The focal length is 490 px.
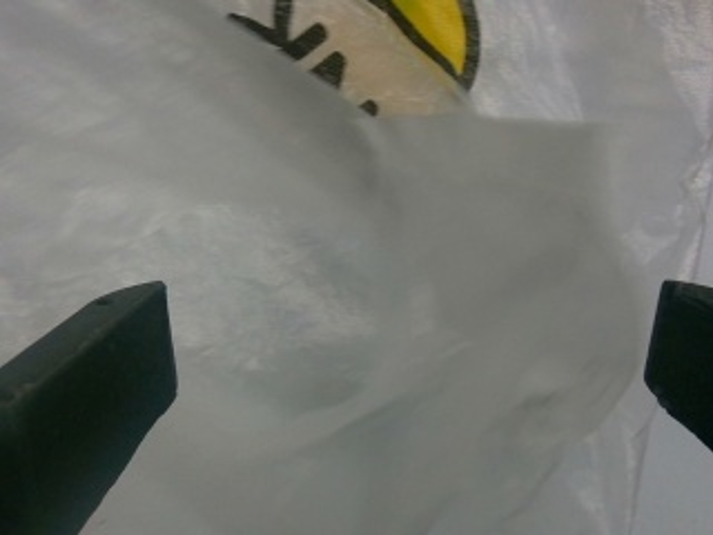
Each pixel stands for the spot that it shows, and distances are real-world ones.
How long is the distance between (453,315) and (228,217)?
0.101m

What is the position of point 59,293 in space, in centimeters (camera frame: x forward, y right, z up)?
(19.1, -11.7, -1.0)

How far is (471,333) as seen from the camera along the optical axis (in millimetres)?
200

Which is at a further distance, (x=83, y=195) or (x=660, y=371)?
(x=83, y=195)

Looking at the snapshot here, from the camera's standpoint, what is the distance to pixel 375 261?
0.205 m

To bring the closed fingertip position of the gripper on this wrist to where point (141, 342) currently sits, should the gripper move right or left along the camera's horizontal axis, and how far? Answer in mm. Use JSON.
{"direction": "left", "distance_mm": 47}

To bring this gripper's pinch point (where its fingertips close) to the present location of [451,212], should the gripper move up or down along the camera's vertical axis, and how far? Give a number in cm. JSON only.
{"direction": "up", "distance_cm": 3.0}

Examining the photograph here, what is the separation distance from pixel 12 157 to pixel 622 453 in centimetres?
27.9

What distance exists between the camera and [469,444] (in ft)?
0.625

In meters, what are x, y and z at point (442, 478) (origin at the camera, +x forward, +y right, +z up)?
(0.188, 0.034, -0.082)

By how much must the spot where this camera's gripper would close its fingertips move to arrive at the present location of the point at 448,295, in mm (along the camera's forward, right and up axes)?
(91, 28, -5)

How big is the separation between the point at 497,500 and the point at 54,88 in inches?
9.86

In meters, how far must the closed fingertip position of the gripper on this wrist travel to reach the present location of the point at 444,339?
0.094

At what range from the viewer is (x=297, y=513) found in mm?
183

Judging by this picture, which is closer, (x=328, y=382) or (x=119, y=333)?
(x=119, y=333)

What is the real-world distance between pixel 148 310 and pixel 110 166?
0.143 metres

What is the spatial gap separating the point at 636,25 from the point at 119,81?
0.238 meters

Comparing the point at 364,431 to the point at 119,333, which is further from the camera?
the point at 364,431

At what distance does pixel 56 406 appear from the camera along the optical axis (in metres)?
0.064

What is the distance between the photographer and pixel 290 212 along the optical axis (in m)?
0.202

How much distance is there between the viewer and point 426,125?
0.685 ft

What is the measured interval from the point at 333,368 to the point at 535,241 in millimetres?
100

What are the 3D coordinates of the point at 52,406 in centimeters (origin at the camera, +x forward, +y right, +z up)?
(6.3, -3.9, -1.8)

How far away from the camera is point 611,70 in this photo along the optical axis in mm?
222

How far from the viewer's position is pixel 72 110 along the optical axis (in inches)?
8.10
